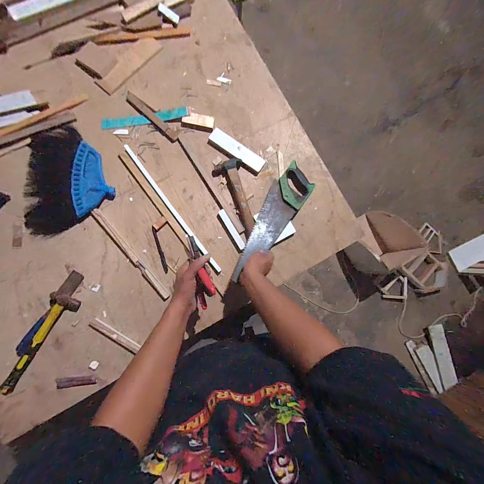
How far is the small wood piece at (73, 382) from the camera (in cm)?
65.2
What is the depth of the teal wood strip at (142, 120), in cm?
76.5
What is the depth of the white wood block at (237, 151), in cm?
77.0
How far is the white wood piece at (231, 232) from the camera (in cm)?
74.4
